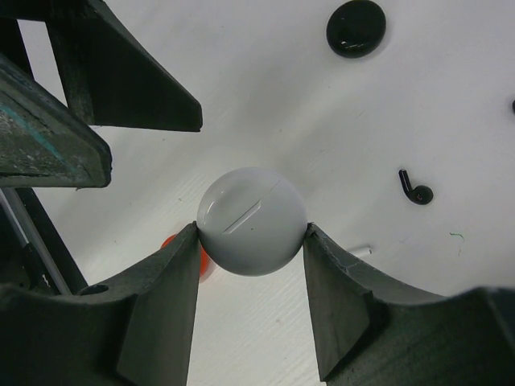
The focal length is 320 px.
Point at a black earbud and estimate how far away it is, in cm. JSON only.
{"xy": [421, 195], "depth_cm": 23.9}
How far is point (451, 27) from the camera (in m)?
0.253
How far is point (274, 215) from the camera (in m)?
0.131
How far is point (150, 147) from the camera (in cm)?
33.8
